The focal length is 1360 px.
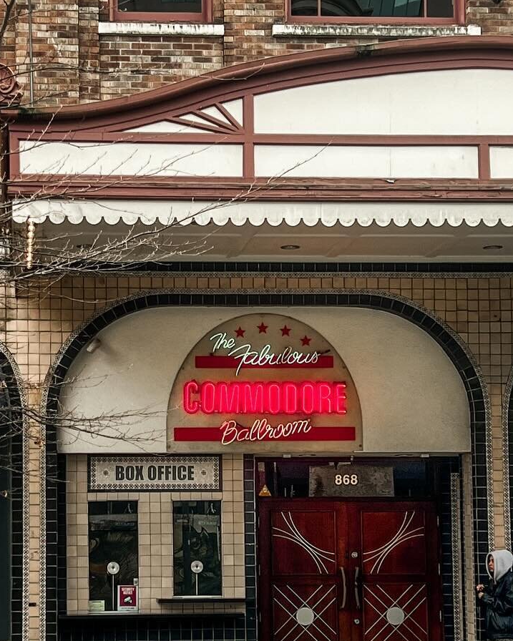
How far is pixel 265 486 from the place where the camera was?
13907 mm

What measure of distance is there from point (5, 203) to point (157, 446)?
3.21m

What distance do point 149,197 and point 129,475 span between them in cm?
303

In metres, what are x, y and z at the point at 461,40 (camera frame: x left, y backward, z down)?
(-1.80, -12.39, -2.47)

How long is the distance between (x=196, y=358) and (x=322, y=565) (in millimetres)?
2538

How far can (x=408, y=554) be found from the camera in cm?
1407

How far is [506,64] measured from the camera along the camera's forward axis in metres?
12.5

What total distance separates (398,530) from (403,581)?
1.73ft

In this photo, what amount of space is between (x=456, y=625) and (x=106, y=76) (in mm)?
6570

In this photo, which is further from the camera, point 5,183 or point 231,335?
point 231,335

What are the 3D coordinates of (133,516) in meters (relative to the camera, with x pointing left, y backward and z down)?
(1.21, -13.25, 1.93)

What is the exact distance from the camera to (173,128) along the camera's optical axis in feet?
39.7

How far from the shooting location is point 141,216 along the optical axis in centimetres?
1166

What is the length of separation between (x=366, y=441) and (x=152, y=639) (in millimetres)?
2910

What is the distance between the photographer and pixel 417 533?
14122 mm

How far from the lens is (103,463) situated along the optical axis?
43.5ft

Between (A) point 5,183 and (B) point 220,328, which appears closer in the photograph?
(A) point 5,183

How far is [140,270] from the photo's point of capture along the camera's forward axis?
13288mm

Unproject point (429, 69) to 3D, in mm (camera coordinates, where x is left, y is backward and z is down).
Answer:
(-1534, -12435, -2225)

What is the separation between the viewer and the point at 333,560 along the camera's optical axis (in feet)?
45.8
